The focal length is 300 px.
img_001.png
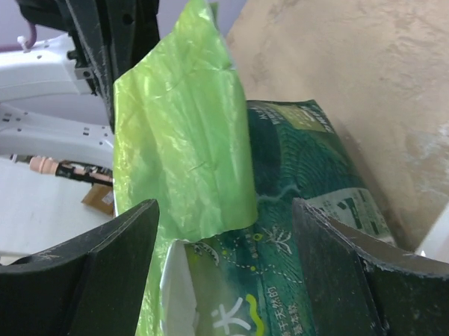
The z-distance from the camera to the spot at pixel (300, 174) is 20 centimetres.
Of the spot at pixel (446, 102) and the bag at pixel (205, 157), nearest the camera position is the bag at pixel (205, 157).
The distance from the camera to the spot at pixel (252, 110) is 23 centimetres.
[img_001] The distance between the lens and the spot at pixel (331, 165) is 21 centimetres.
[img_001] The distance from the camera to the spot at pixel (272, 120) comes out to 22 centimetres.
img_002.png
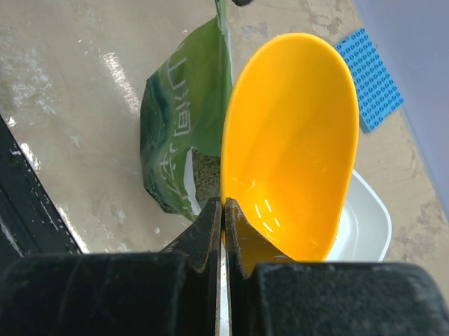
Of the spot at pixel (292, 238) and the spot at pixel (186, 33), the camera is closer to the spot at pixel (292, 238).
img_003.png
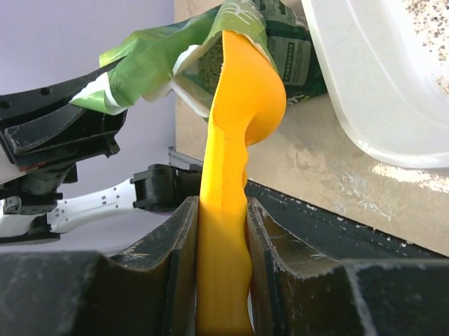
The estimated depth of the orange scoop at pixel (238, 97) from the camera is 17 centimetres.
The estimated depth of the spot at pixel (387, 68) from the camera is 23 centimetres.
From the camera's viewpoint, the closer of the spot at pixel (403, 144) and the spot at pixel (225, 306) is the spot at pixel (225, 306).
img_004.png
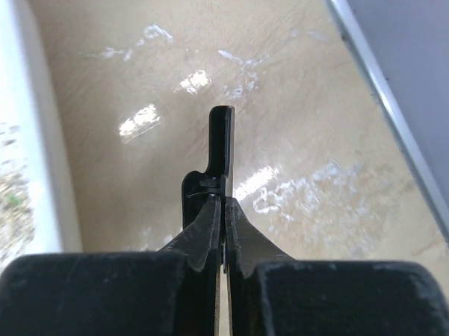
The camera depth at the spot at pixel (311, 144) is 22 centimetres.
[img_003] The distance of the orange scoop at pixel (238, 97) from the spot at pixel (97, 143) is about 18 centimetres.
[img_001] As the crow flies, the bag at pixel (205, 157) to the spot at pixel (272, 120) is 8 centimetres.
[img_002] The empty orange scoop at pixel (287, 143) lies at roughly 15 centimetres from the camera.
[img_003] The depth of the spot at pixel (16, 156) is 24 centimetres.
